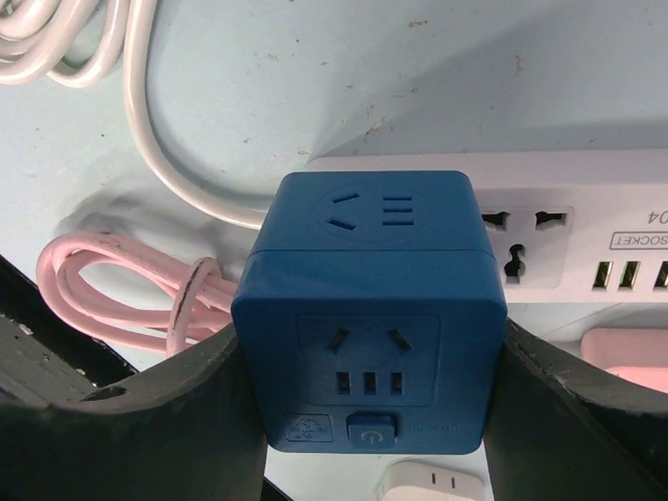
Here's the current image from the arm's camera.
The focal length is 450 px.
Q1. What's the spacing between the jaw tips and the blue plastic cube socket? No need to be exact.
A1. 5 cm

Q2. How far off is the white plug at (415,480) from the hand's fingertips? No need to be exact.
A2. 18 cm

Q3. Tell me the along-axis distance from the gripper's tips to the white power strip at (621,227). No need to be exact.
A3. 2 cm

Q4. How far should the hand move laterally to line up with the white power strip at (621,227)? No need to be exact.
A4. 8 cm to the right

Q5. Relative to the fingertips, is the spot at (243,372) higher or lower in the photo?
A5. lower

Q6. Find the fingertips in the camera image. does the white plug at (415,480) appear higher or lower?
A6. lower

